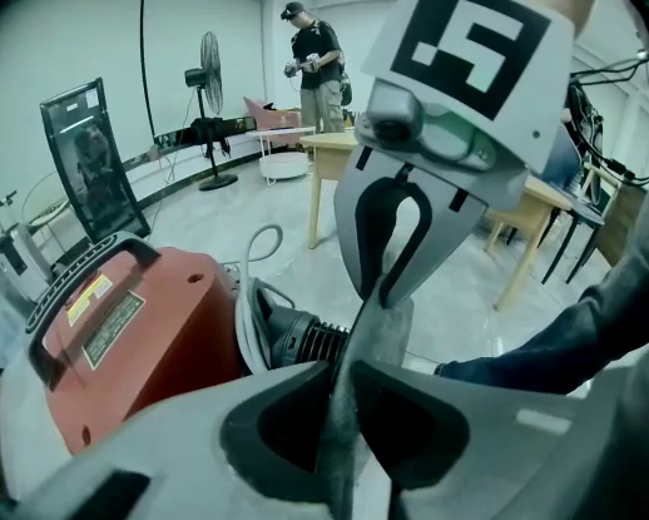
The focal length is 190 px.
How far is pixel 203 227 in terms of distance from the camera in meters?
1.11

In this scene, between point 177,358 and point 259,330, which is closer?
point 177,358

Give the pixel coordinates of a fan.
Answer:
(209, 89)

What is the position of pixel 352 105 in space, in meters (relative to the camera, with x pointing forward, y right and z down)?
(2.938, 0.474, -2.875)

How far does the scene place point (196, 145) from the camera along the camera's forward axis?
5.959ft

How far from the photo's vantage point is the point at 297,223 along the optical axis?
1.08 meters

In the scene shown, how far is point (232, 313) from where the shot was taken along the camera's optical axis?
0.441ft

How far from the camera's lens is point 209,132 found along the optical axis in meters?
1.75

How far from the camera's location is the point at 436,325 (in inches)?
22.26

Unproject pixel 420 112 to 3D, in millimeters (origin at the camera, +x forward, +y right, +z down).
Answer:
(74, 46, -75)

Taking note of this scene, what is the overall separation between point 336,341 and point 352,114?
4.06 meters

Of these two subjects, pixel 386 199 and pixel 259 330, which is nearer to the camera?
pixel 259 330

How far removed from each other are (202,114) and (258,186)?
1082 mm

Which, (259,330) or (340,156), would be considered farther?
(340,156)

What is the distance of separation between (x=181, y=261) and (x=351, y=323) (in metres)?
0.54

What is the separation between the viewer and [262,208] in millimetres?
1259

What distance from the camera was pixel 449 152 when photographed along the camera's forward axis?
78 mm

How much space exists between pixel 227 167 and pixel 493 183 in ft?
9.45
